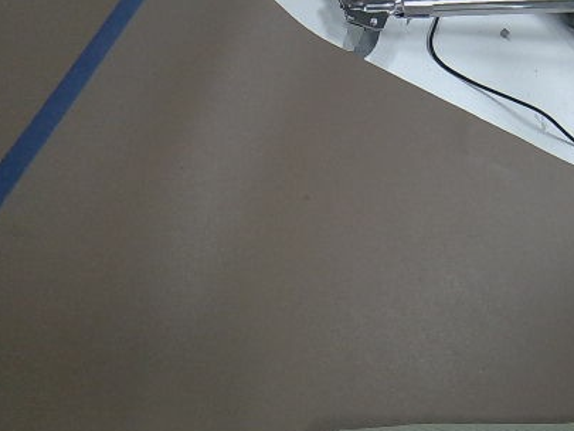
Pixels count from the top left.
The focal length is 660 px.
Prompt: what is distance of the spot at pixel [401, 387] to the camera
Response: I'd estimate 11.3 inches.

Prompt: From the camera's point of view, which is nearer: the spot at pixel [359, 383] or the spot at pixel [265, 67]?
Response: The spot at pixel [359, 383].

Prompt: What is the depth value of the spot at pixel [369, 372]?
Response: It's roughly 11.3 inches from the lens.

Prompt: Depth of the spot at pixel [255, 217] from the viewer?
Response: 12.3 inches.

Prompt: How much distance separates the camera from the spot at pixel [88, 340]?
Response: The spot at pixel [88, 340] sits about 10.1 inches away.

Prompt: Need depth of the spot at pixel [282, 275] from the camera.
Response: 11.8 inches or so.

